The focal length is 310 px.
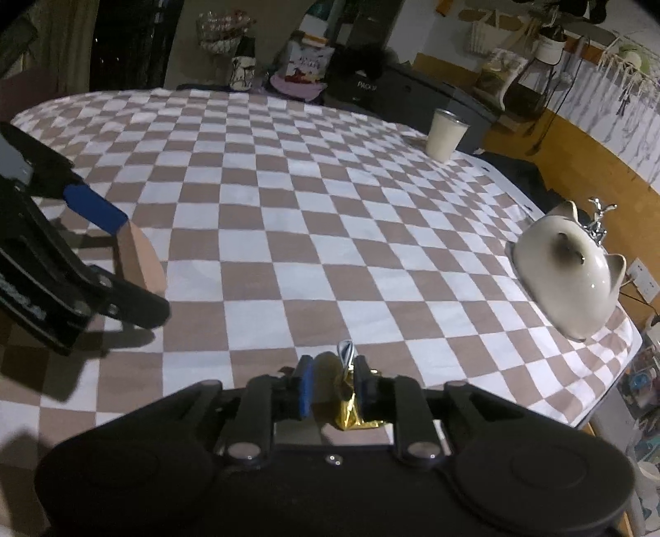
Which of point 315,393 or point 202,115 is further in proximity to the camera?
point 202,115

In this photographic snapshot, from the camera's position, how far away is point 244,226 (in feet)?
0.812

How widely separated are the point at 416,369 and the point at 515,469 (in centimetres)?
15.7

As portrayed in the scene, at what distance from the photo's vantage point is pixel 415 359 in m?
0.204

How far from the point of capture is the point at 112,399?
0.395 ft

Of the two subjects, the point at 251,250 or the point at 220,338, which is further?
the point at 251,250

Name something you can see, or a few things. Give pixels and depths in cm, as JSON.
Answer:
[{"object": "gold wrapper", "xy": [345, 407], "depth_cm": 14.8}]

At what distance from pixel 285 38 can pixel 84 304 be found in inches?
105.07

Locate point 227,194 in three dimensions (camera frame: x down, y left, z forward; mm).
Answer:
(-89, 105, 272)

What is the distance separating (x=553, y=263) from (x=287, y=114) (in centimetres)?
50.4

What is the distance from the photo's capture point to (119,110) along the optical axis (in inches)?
13.85

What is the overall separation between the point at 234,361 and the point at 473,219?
38.2 cm

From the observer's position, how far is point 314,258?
0.246 m

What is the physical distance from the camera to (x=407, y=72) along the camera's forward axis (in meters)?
1.395

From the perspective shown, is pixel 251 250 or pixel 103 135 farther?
pixel 103 135

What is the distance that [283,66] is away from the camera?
1835mm

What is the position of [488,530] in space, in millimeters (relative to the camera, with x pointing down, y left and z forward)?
(39, -24, 33)

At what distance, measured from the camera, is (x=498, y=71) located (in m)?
1.143
